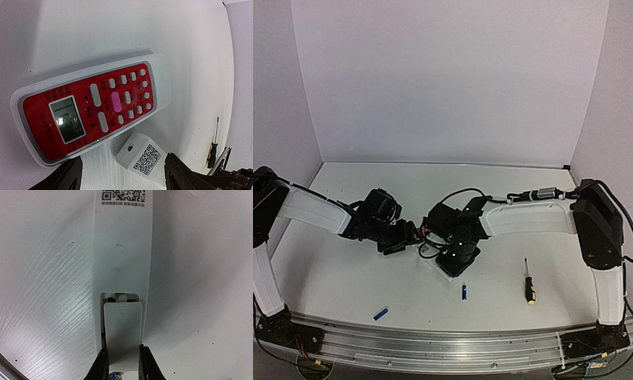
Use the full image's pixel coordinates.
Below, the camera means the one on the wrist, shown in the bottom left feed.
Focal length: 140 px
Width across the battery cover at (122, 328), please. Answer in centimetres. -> Maybe 2.4 cm.
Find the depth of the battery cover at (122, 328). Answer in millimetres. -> The camera is 87 mm from the battery cover at (122, 328).
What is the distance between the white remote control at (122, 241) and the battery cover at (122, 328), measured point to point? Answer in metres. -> That's roughly 0.055 m.
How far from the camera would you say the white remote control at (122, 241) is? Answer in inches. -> That's 2.9 in.
